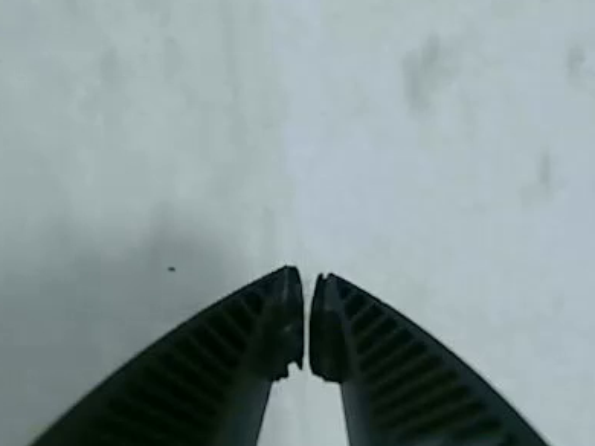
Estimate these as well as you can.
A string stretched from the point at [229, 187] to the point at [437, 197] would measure fifty millimetres.
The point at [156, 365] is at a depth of one hundred three millimetres.
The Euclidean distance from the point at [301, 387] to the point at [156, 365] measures fifty-one millimetres.
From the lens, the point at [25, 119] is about one hundred thirty-eight millimetres away.
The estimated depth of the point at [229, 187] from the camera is one hundred forty-eight millimetres.
